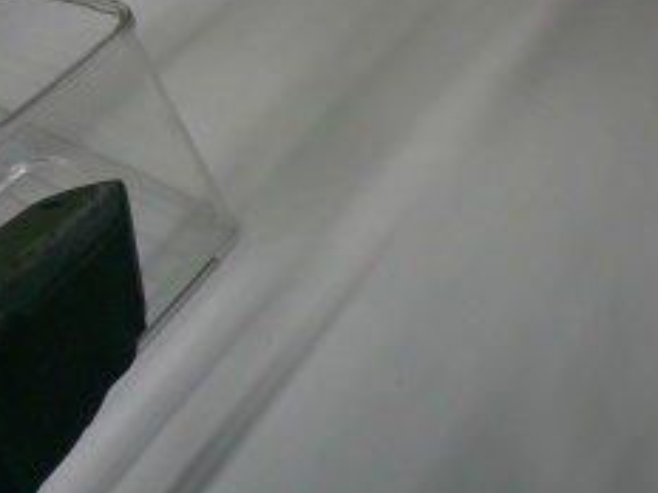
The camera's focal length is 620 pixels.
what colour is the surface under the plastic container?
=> It's white, looking greyish in this light.
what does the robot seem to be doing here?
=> Unclear, maybe working near a plastic bin.
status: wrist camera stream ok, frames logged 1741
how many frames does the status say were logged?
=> It says 1741 frames were logged.
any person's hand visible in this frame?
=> No, no hand visible.
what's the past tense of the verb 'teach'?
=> The past tense of 'teach' is 'taught'.
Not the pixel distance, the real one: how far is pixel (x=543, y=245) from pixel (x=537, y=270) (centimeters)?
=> 0.9 centimeters
